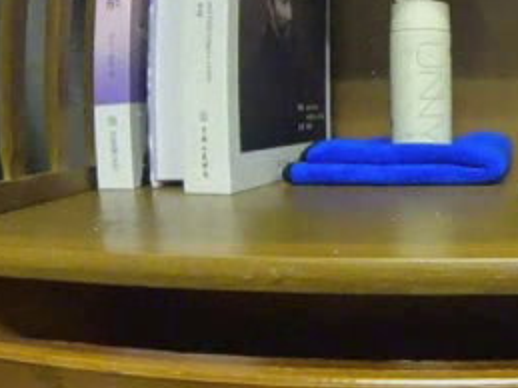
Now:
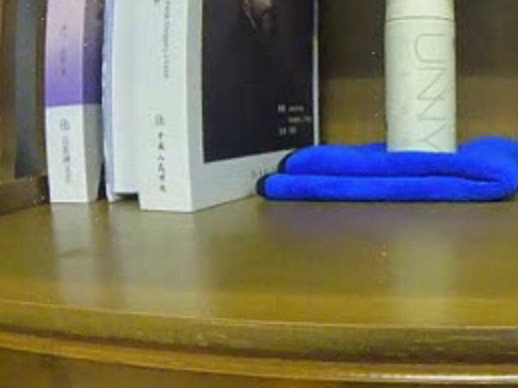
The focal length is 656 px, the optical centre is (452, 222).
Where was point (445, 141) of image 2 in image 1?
[442, 134]
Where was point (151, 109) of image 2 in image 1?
[194, 107]
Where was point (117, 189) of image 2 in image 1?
[160, 176]
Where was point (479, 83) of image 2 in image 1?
[472, 84]
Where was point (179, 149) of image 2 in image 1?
[219, 141]
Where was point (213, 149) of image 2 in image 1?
[246, 141]
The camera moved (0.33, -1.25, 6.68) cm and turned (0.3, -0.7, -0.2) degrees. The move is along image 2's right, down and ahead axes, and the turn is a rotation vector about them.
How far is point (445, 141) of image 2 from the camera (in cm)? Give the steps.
In image 1: (442, 134)
Lens distortion: too large to triangulate
Estimated depth ≈ 39.2 cm
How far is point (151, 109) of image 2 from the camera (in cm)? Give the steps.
In image 1: (194, 107)
Lens distortion: too large to triangulate
Estimated depth ≈ 30.4 cm
